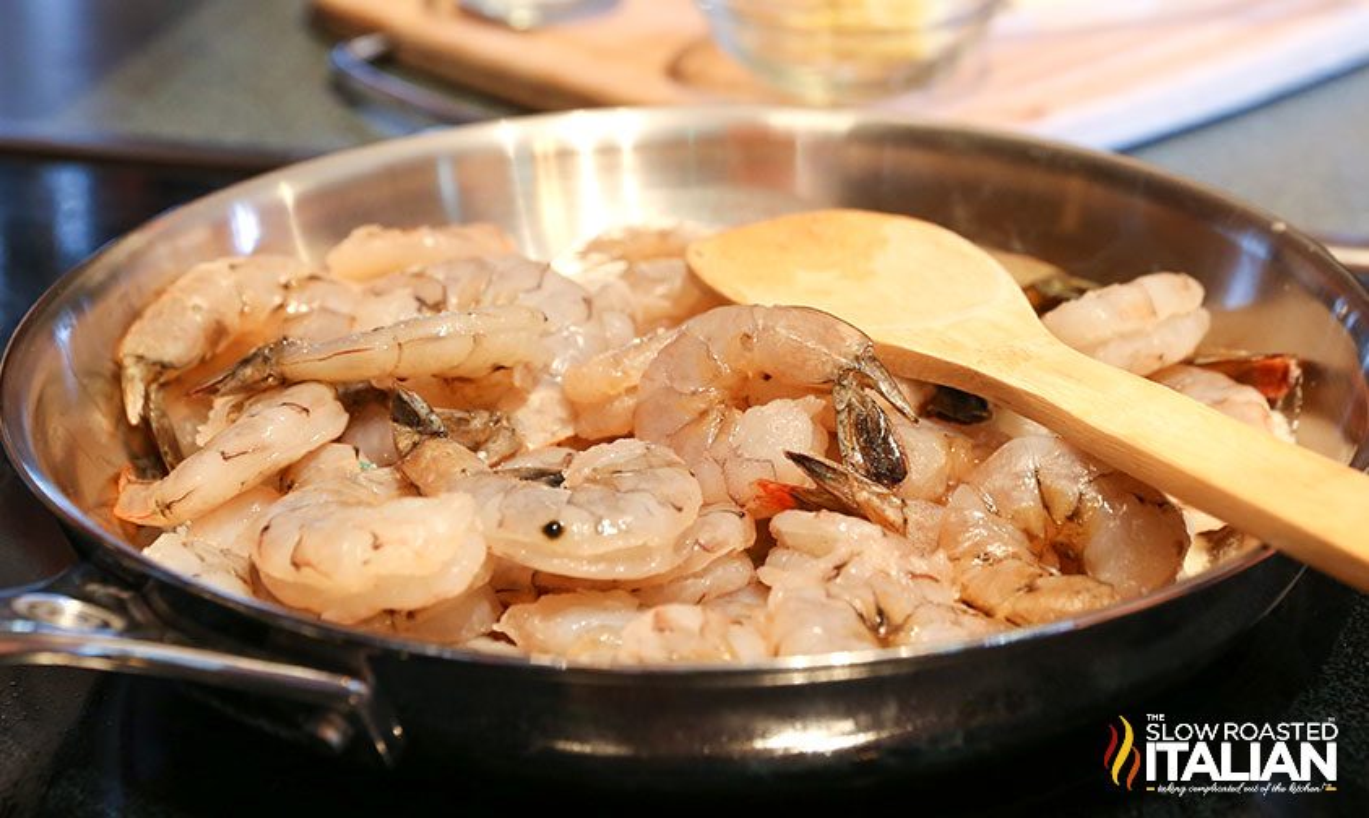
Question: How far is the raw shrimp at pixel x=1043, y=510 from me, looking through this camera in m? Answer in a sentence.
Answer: From the viewpoint of this photo, the raw shrimp at pixel x=1043, y=510 is 0.449 m away.

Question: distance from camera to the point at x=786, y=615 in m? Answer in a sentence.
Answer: In camera coordinates, the point at x=786, y=615 has a depth of 0.402 m.

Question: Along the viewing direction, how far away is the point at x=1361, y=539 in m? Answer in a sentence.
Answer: The distance between the lens and the point at x=1361, y=539 is 0.396 m.

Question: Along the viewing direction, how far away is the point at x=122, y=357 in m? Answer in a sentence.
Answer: Looking through the camera, the point at x=122, y=357 is about 0.509 m away.

